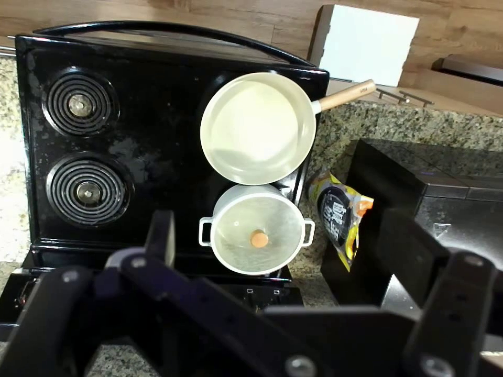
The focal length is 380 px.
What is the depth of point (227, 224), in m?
1.001
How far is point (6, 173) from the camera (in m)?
1.080
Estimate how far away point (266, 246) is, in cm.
103.0
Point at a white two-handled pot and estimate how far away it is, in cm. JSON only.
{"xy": [258, 229], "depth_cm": 100.4}
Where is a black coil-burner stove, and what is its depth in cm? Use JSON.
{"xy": [115, 92], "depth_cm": 94.9}
